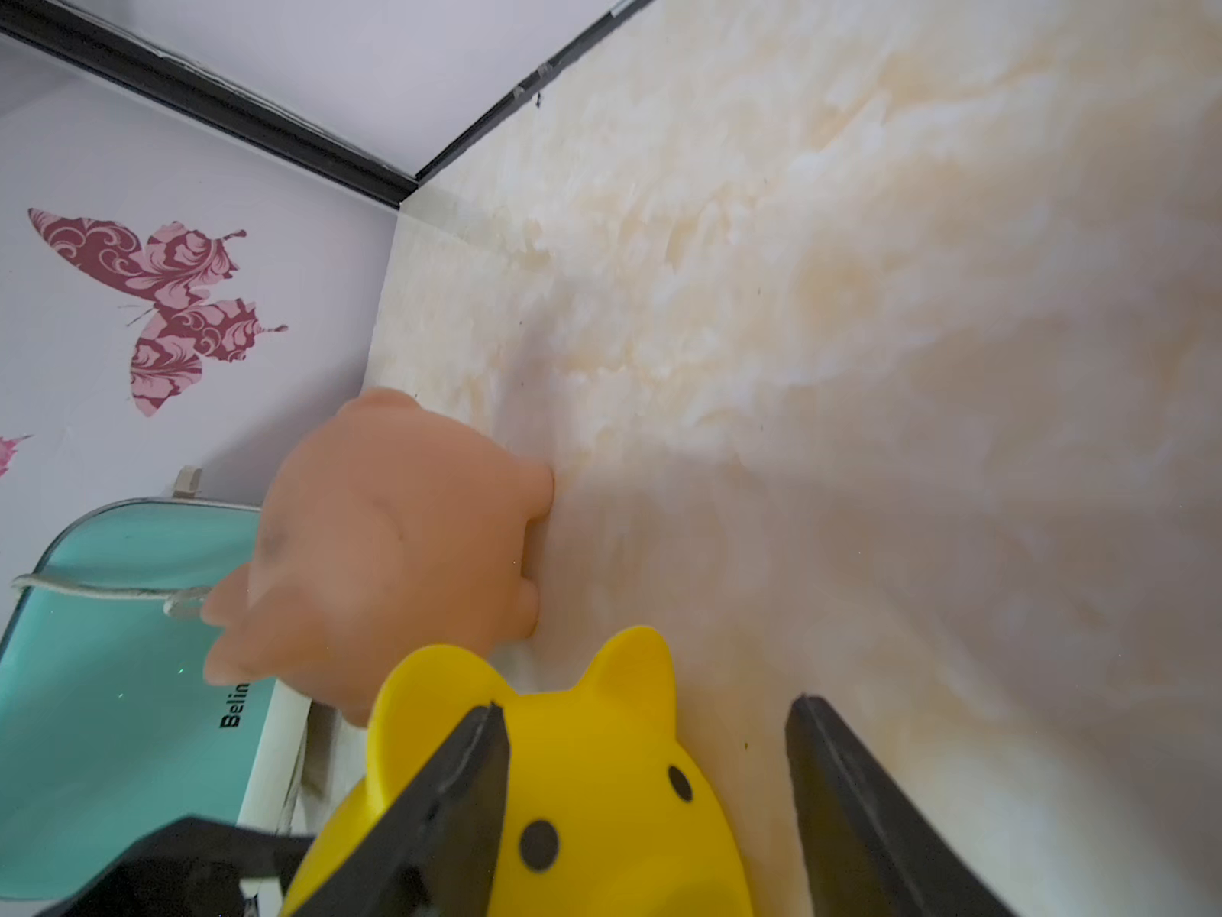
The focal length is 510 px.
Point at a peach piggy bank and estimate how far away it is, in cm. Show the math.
Position in the image: (393, 547)
Opposite edges: (261, 515), (514, 641)
Apparent span = √((514 − 261)² + (641 − 515)²) = 283 px
Real span ≈ 10.4 cm
Depth = focal length × real span ÷ apparent span = 510 × 10.4 ÷ 283 = 18.7 cm
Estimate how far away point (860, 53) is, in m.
0.157
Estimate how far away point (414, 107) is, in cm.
47.0
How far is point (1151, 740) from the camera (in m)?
0.088
